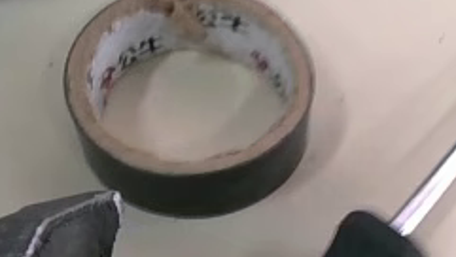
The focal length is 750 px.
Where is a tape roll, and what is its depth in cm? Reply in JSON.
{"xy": [152, 23], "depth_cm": 16.6}
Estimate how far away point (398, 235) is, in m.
0.138
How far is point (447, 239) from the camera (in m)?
0.157
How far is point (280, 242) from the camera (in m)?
0.154
